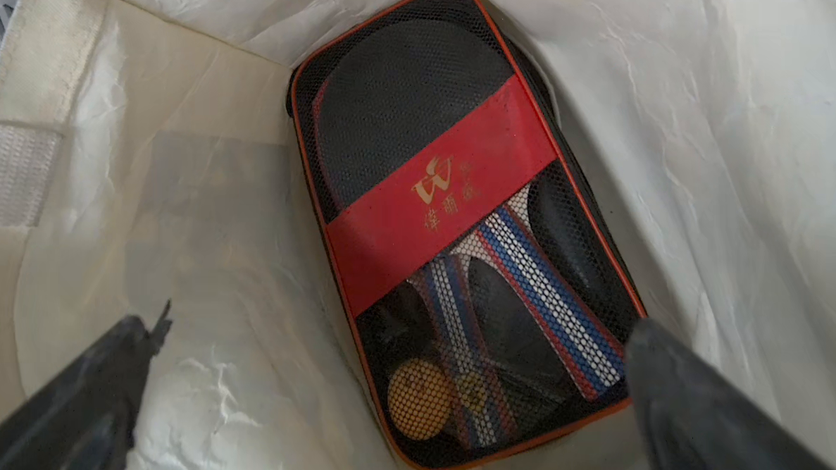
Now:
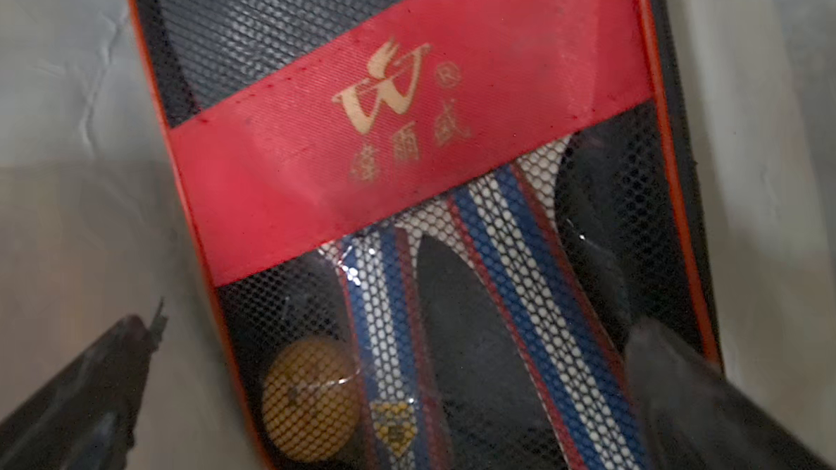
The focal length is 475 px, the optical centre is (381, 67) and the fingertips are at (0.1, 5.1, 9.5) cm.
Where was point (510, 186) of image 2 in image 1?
[505, 215]
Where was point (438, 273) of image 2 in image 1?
[480, 281]
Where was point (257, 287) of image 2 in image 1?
[380, 310]
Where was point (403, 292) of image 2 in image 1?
[463, 295]
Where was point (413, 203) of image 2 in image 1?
[459, 236]
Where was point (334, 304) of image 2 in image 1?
[424, 314]
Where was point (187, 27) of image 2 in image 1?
[335, 170]
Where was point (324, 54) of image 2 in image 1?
[403, 168]
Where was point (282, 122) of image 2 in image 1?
[386, 206]
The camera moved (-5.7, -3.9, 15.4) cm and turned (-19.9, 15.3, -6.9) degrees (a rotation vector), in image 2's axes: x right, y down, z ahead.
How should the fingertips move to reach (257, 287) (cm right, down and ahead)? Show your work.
Same point in image 1: (380, 310)
Lens distortion: small, but non-square pixels can throw off triangulation
Depth: about 17.2 cm
Right of the camera: about -4.5 cm
Down from the camera: about 7.4 cm
Offset = (right, down, depth) - fingertips = (-4.5, 7.4, 17.2) - (0.1, 5.1, 9.5) = (-4.6, 2.3, 7.7) cm
Is that point where the fingertips would close? no
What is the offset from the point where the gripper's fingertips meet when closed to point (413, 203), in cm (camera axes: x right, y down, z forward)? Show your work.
Same point in image 1: (459, 236)
Lens distortion: small, but non-square pixels can throw off triangulation
Depth: about 15.1 cm
Right of the camera: about 1.0 cm
Down from the camera: about 4.1 cm
Offset = (right, down, depth) - fingertips = (1.0, 4.1, 15.1) - (0.1, 5.1, 9.5) = (0.9, -1.0, 5.6) cm
Is that point where the fingertips would close? no
